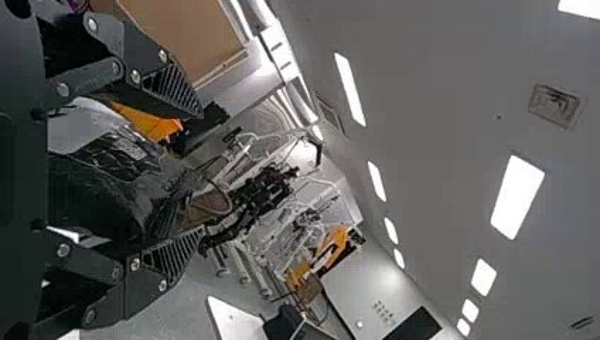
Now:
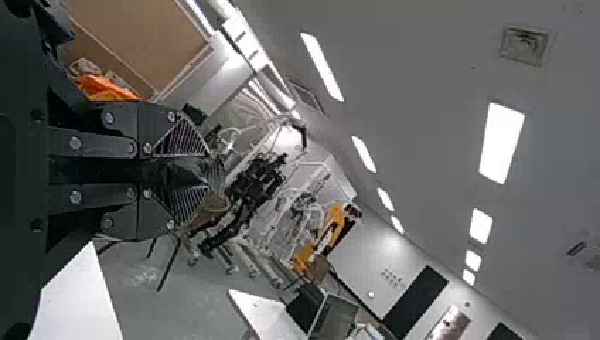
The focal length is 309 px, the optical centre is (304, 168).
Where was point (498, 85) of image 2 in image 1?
[522, 139]
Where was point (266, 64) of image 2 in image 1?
[296, 76]
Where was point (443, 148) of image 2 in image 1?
[457, 190]
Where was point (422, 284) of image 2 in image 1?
[414, 324]
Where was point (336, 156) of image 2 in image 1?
[348, 179]
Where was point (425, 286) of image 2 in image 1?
[416, 328]
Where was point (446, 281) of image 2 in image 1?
[439, 327]
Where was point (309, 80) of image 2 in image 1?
[335, 99]
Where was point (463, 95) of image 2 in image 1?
[485, 142]
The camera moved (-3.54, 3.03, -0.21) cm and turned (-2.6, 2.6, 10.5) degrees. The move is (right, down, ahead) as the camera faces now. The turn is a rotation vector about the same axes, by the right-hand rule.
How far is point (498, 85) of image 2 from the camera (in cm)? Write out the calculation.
Match in image 1: (522, 139)
Lens distortion: small
Without the rotation = (522, 139) rotated by (2.6, -2.6, -10.5) degrees = (493, 89)
Parallax in x = 493 - 498 = -5 px, too small to triangulate
Depth by eye ~ 232.0 cm
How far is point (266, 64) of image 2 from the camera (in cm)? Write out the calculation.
Match in image 1: (296, 76)
Lens distortion: small
Without the rotation = (296, 76) rotated by (2.6, -2.6, -10.5) degrees = (264, 65)
Parallax in x = 264 - 266 = -2 px, too small to triangulate
Depth by eye ~ 551.9 cm
